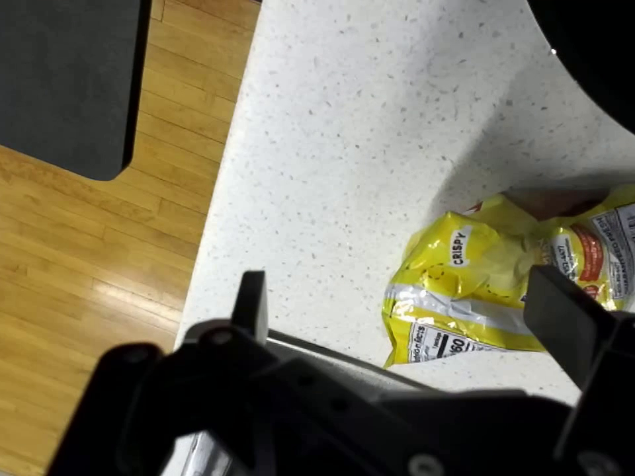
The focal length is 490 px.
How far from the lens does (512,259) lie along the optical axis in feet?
0.721

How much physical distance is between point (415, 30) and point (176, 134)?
3.317 ft

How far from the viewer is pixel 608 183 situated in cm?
25.3

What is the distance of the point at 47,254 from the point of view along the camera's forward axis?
4.571 feet

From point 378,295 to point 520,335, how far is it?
103mm

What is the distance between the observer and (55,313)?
4.993ft

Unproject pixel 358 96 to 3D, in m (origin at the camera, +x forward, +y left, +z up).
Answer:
(0.251, -0.021, 0.073)

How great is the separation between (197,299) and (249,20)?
2.720 ft

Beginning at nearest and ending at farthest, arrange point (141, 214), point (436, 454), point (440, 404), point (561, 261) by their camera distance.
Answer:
point (436, 454), point (440, 404), point (561, 261), point (141, 214)

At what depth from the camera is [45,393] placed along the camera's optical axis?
5.796 ft

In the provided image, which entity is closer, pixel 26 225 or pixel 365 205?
pixel 365 205

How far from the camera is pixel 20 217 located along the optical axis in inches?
52.66

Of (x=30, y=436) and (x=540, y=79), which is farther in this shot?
(x=30, y=436)

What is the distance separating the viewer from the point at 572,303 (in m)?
0.136

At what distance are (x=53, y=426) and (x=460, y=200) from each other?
6.879 ft

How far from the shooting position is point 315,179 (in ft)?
0.920

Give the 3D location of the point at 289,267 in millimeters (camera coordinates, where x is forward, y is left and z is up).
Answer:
(317, 19, -19)
